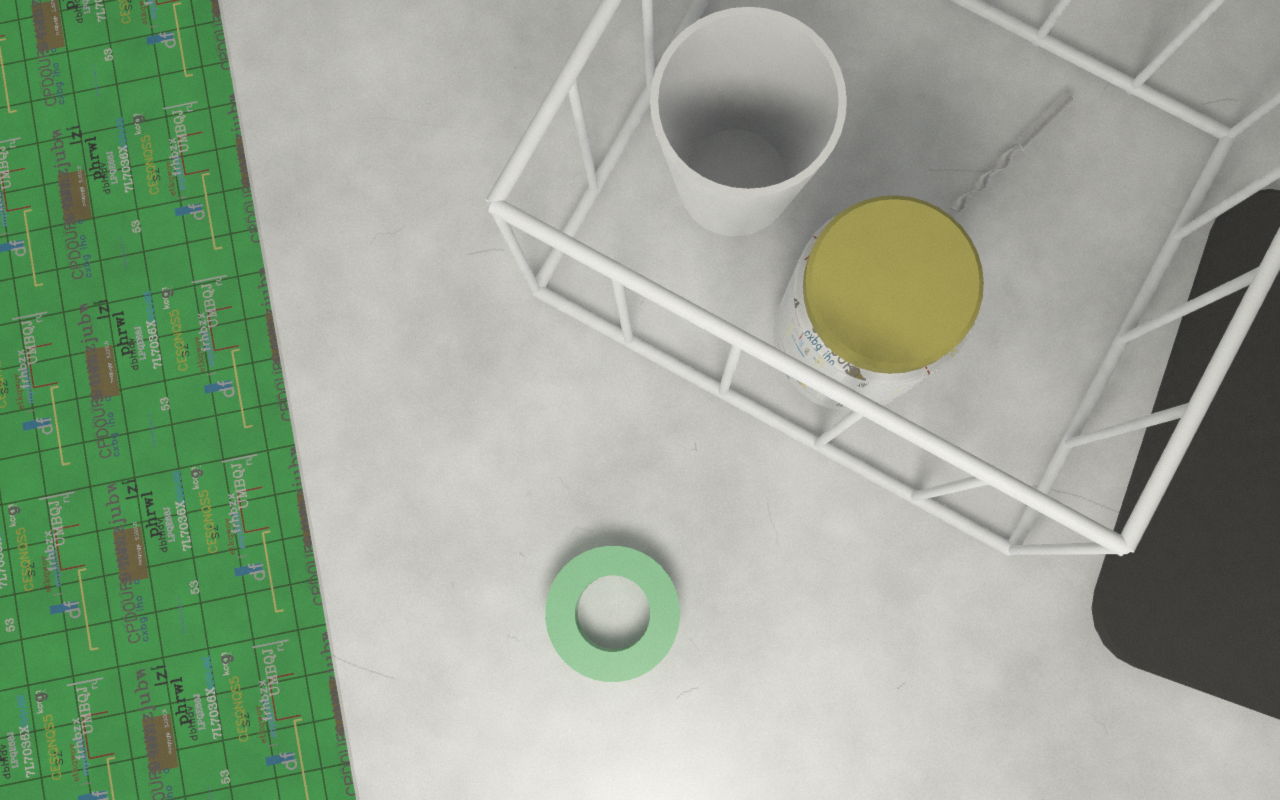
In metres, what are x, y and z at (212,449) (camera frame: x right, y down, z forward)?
(-0.488, 0.057, 1.532)

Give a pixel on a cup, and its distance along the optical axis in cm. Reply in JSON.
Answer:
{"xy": [746, 115], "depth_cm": 59.0}

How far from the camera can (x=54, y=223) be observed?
1.567 metres

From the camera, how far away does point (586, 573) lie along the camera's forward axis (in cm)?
56.9

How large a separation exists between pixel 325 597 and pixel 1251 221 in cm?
43.9

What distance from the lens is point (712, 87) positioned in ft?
1.831

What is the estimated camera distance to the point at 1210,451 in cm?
57.8

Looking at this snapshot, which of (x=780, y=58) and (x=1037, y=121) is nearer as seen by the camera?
(x=780, y=58)

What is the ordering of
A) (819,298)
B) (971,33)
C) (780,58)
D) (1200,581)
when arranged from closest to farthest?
1. (819,298)
2. (780,58)
3. (1200,581)
4. (971,33)

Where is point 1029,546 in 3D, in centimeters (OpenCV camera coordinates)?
(15.8, 6.0, 54.6)

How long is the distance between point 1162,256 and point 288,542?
3.744 ft

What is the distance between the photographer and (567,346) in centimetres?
60.0

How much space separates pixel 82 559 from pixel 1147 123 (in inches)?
50.92

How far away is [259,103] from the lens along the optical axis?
0.616 m

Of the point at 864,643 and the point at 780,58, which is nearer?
the point at 780,58

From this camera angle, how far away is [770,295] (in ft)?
1.969

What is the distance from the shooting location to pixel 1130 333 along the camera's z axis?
573 mm

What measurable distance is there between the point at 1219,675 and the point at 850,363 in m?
0.228
